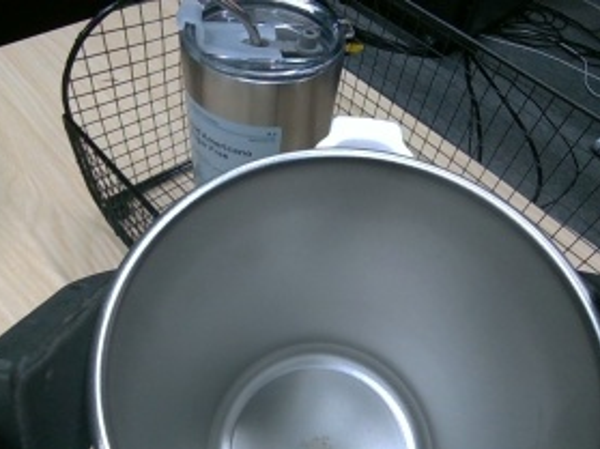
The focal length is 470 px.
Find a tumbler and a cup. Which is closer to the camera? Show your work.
Tumbler: at (263, 91), depth ≈ 22.7 cm
Cup: at (353, 355), depth ≈ 10.9 cm
Comparison: 10.9 < 22.7
Answer: cup
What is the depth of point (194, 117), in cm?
25.8
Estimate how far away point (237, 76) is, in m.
0.224
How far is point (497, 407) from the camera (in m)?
0.088
